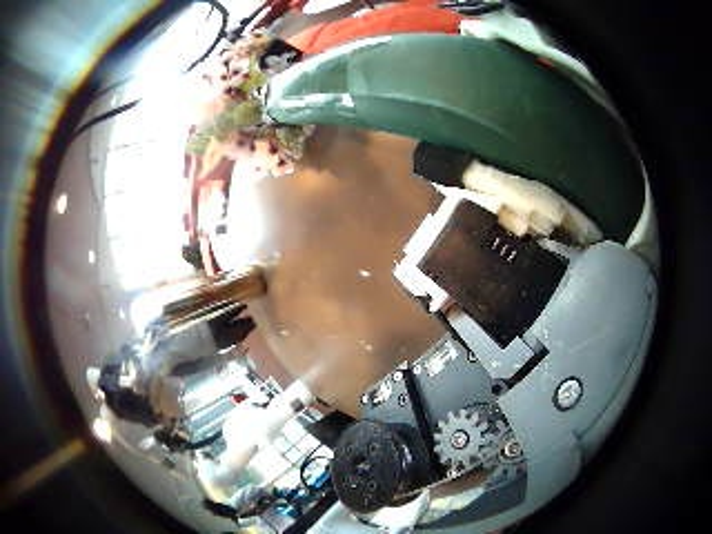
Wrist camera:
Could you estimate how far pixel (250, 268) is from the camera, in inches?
16.6
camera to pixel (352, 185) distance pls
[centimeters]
22.0
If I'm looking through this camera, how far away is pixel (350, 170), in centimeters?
21.6
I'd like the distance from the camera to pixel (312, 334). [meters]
0.359
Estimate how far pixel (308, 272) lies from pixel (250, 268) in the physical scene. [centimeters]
22.3
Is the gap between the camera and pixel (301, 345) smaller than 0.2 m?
no
